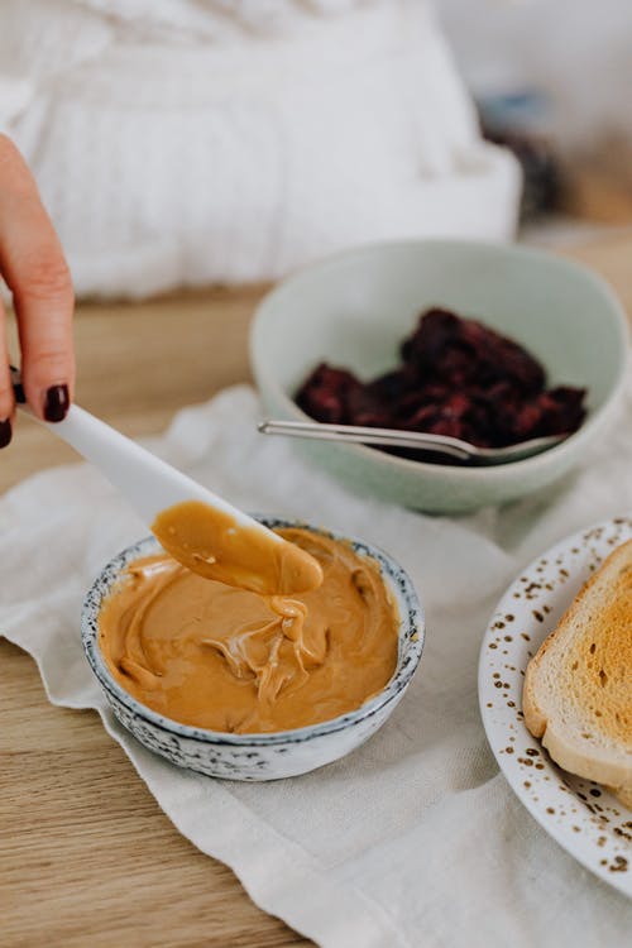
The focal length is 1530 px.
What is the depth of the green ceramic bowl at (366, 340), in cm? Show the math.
Edges: (249, 361), (630, 361)
Real size ~ 18.6 cm
Size in the image = 630 - 249 = 381 px
Distance from the camera = focal length * real size / size in the image = 1530 * 18.6 / 381 = 74.7 cm
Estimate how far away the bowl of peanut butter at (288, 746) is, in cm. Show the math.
Edges: (81, 646), (424, 646)
Real size ~ 11.5 cm
Size in the image = 424 - 81 = 343 px
Distance from the camera = focal length * real size / size in the image = 1530 * 11.5 / 343 = 51.3 cm
